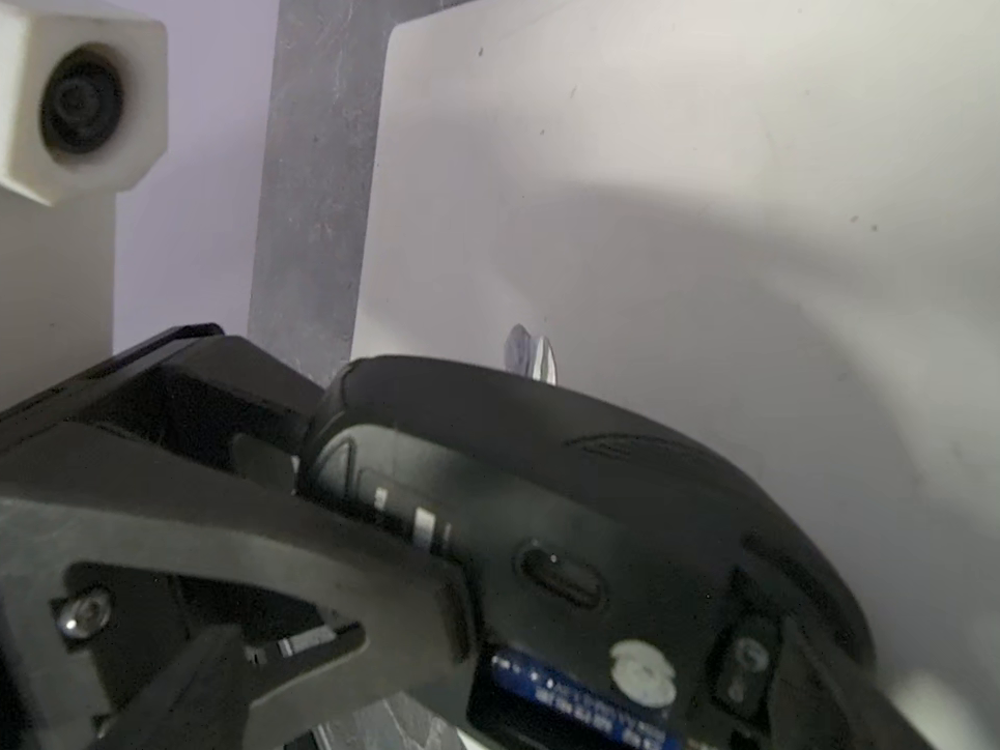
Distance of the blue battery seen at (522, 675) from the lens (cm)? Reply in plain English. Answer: The blue battery seen at (522, 675) appears at a camera distance of 10.8cm.
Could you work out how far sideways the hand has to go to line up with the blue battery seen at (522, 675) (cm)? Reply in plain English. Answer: To line the gripper up with the blue battery seen at (522, 675), it needs to move 0.2cm right.
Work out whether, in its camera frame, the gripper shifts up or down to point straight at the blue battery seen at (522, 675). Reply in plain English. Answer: In the gripper's camera frame, the direction toward the blue battery seen at (522, 675) is down.
